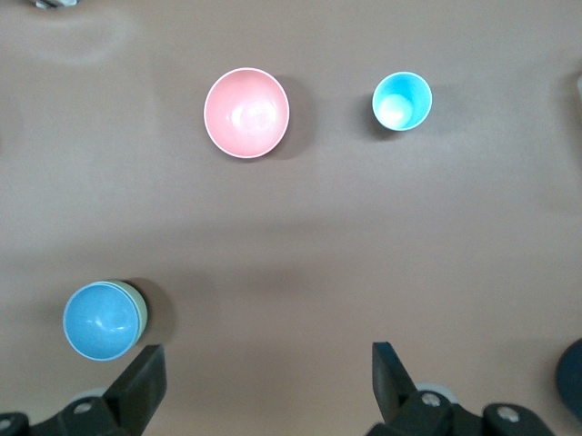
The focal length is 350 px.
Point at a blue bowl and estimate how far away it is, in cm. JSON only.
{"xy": [104, 322], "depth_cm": 64.5}
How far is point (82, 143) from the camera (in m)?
0.646
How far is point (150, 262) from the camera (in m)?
0.652
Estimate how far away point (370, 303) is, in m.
0.591
